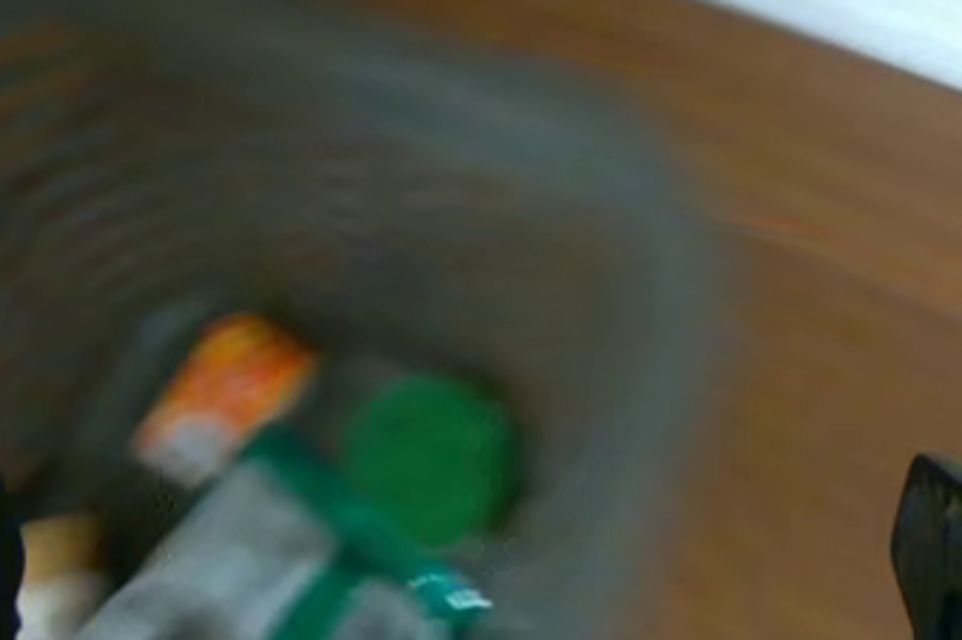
Query: Width of the green lid please. Tell me briefly.
Result: 7.0 centimetres or so.
Query: Camera-to-green lid range? Tell me briefly.
Result: Roughly 38.5 centimetres from the viewpoint.
